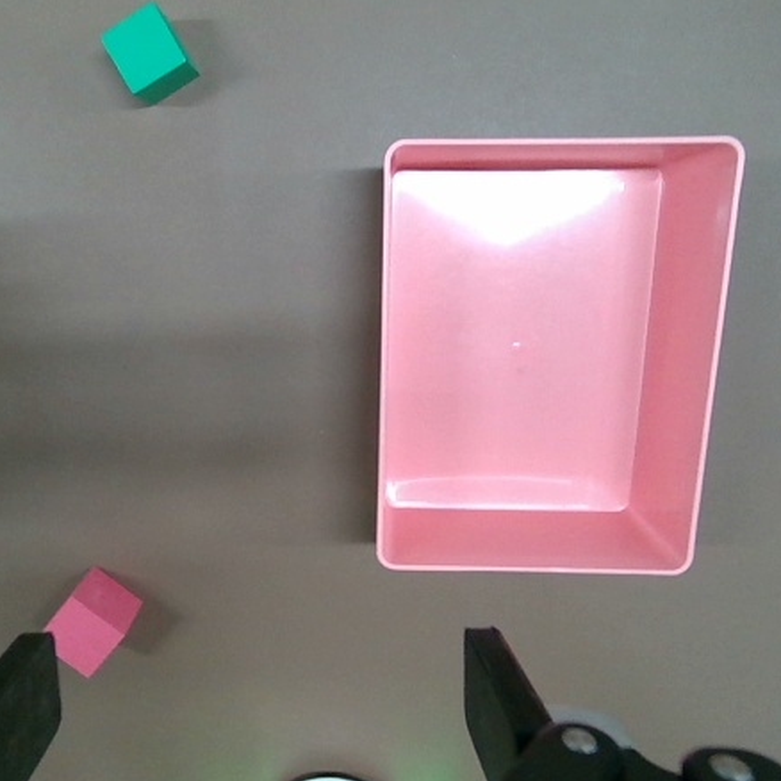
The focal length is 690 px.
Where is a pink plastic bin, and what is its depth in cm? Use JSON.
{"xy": [555, 270], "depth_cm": 57.8}
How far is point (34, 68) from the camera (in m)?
0.571
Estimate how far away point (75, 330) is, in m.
0.620
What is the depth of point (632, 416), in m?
0.602
